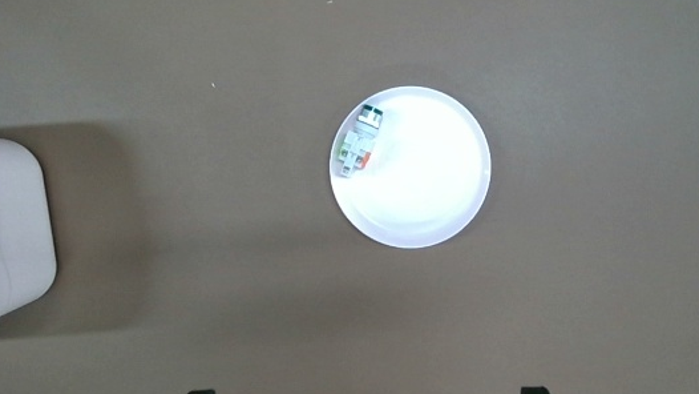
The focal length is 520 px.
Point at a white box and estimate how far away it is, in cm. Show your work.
Location: (15, 245)
Edges: (15, 143), (15, 308)
Size in pixels = 308 − 143 = 165 px
Actual size ≈ 18.7 cm
Distance from the camera = focal length × actual size / size in pixels = 520 × 18.7 / 165 = 58.9 cm
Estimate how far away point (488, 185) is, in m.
0.595
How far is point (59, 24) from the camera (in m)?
0.606
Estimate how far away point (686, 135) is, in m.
0.596
